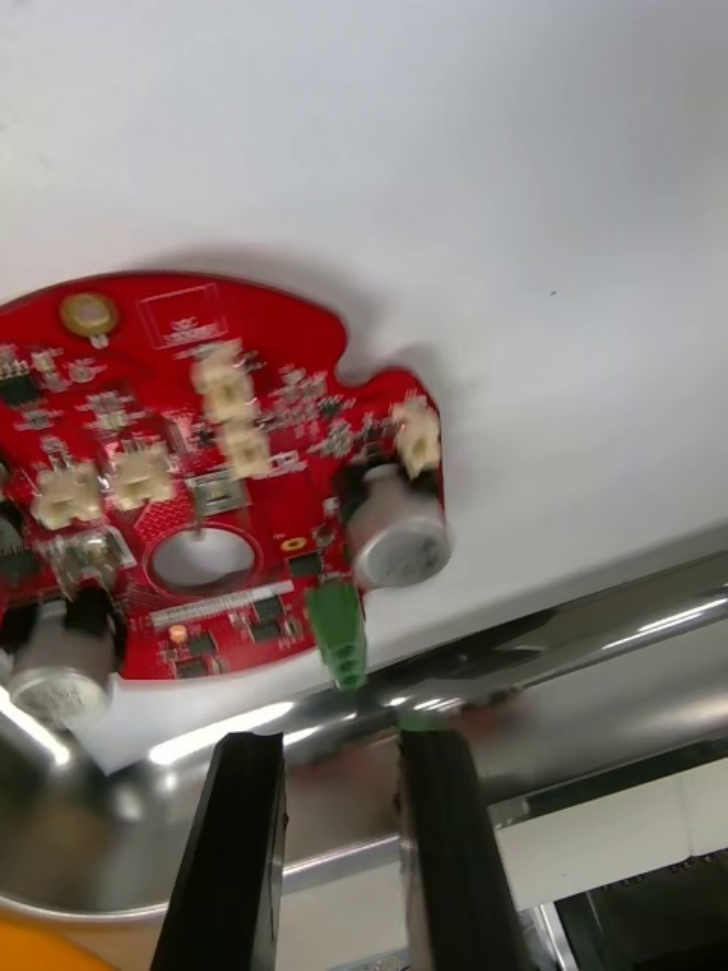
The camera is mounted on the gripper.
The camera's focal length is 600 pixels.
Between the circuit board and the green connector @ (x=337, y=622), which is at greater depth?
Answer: the green connector
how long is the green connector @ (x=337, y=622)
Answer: about 0.9 inches
